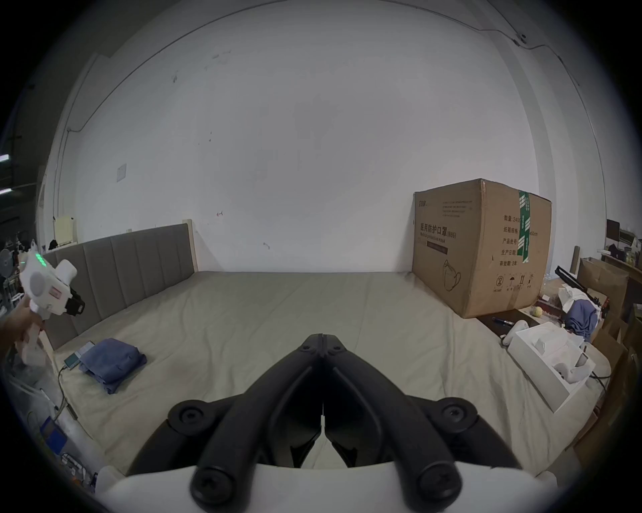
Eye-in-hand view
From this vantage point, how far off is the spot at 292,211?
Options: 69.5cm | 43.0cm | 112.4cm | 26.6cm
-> 112.4cm
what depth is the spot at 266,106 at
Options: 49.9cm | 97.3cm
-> 97.3cm
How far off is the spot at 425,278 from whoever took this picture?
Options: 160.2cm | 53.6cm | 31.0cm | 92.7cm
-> 92.7cm
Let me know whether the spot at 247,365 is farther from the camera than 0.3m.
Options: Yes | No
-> Yes
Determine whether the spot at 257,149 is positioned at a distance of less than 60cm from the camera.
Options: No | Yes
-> No
